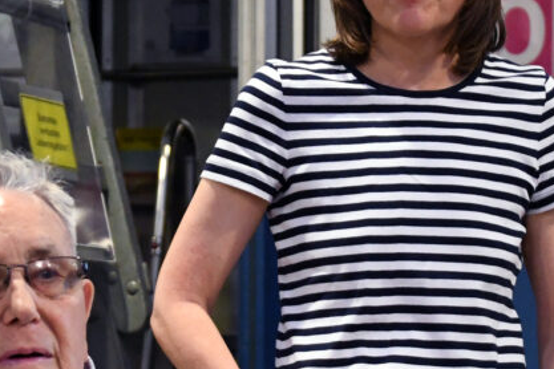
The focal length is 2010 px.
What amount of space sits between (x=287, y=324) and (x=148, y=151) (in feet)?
19.1

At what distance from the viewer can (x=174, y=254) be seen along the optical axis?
2789 mm

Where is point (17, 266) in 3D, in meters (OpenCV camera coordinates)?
(-0.33, 0.10, 2.53)

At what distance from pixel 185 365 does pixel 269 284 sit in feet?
6.69

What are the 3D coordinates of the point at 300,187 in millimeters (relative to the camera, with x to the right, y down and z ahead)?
(32, 5, 2752)

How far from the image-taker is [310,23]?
4.83 meters

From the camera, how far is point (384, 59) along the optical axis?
9.24 ft

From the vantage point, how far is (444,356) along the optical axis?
267cm

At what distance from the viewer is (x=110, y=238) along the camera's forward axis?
5.32 m

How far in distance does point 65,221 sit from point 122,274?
268 centimetres

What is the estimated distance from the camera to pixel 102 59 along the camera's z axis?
28.5 ft

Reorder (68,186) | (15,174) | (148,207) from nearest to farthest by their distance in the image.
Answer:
(15,174)
(68,186)
(148,207)

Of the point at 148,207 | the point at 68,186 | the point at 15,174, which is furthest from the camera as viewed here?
the point at 148,207

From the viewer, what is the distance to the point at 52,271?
2543 millimetres

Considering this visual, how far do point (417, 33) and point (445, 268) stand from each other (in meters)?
0.33

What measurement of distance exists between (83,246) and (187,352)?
94.9 inches

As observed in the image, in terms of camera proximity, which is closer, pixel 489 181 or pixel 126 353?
pixel 489 181

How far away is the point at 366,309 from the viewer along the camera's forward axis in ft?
8.83

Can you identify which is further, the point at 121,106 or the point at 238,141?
the point at 121,106

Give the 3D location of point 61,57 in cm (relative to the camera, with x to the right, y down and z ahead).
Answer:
(-58, -34, 542)

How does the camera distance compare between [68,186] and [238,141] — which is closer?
[238,141]

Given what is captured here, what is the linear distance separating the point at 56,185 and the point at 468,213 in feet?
1.82

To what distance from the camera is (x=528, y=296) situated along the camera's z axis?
4.70m
